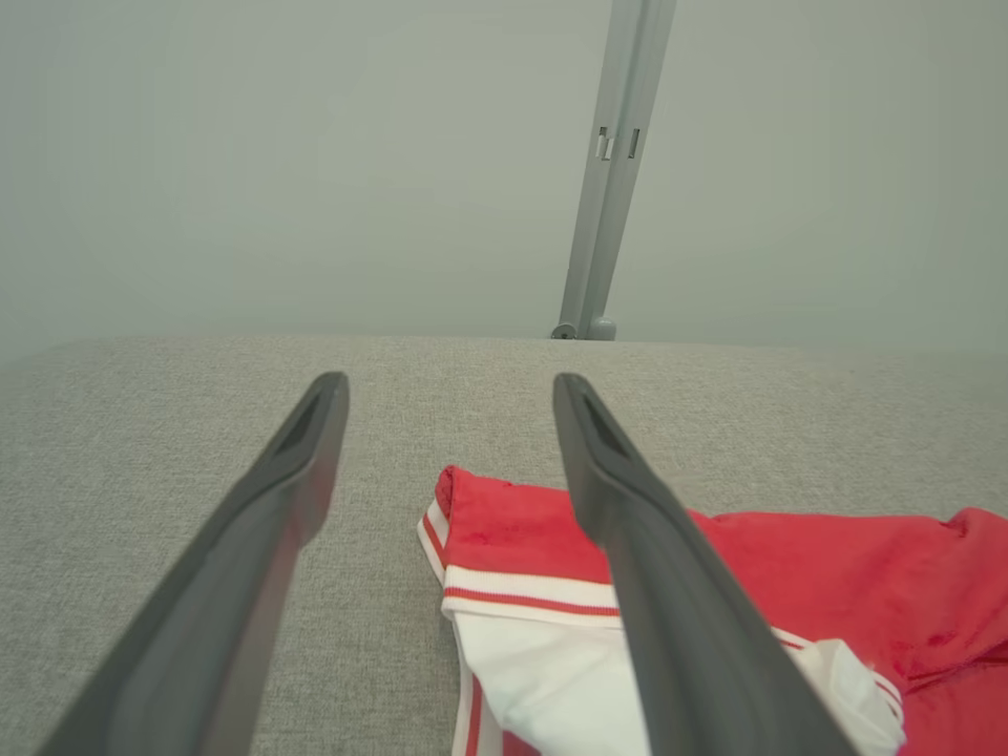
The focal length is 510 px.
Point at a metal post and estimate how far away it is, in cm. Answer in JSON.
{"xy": [613, 169], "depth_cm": 65.1}
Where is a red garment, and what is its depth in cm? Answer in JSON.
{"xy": [813, 568], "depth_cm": 20.5}
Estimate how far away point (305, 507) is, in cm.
8.0
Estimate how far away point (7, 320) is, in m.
0.723
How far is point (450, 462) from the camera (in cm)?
28.2
